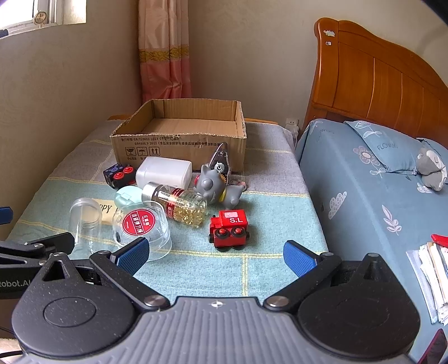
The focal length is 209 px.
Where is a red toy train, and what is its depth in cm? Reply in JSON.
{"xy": [230, 230], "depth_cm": 26.8}
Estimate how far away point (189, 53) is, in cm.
100.6
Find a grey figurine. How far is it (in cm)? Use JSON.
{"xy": [216, 185], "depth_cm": 30.1}
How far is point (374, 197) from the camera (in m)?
0.540
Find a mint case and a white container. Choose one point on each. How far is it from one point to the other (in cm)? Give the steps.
Mint case: at (127, 197), depth ~ 30.6 cm
White container: at (165, 171), depth ~ 33.1 cm
Offset across the image ~ 7.1 cm
Depth offset = 33.1 - 30.6 = 2.5 cm
Straight-line distance = sqrt(offset across the image**2 + depth offset**2) = sqrt(7.1**2 + 2.5**2) = 7.5 cm
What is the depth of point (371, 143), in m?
0.763
